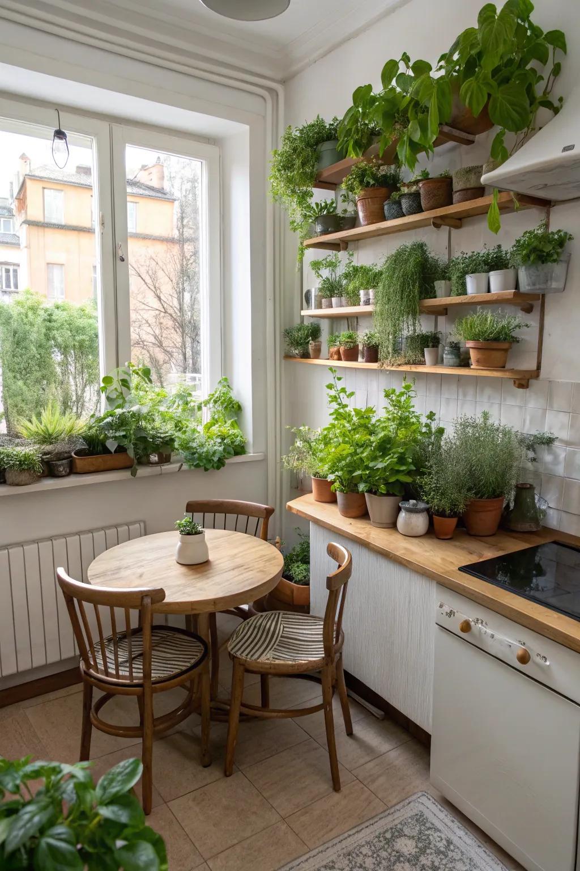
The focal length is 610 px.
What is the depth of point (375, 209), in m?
2.668
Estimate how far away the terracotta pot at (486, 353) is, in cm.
224.0
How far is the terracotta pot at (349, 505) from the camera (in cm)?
262.7
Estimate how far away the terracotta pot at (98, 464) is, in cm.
290.6
